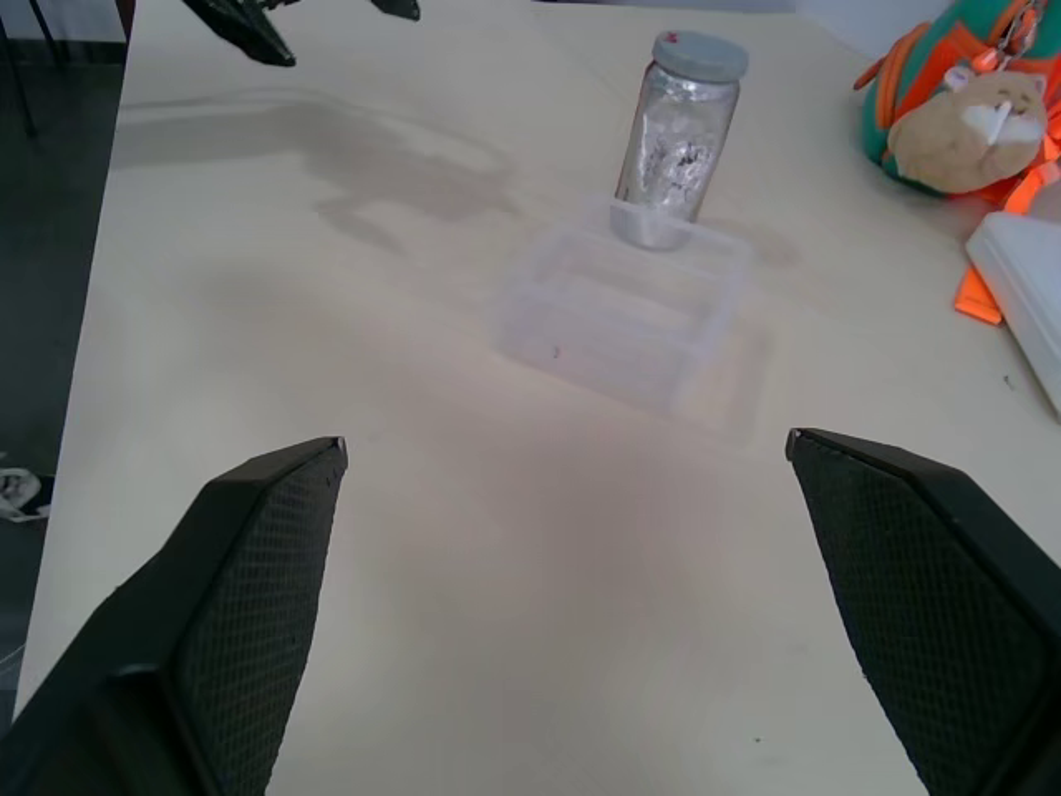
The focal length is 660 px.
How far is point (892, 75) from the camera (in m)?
0.53
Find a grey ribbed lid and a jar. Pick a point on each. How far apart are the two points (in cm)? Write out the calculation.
Grey ribbed lid: at (698, 57), depth ≈ 34.6 cm
Jar: at (690, 90), depth ≈ 35.0 cm
Offset in the image plane ≈ 1.6 cm
Depth offset = 35.0 - 34.6 = 0.4 cm
Total distance = √(offset in the image plane² + depth offset²) = √(1.6² + 0.4²) = 1.6 cm
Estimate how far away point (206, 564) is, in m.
0.06
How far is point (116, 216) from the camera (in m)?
0.35
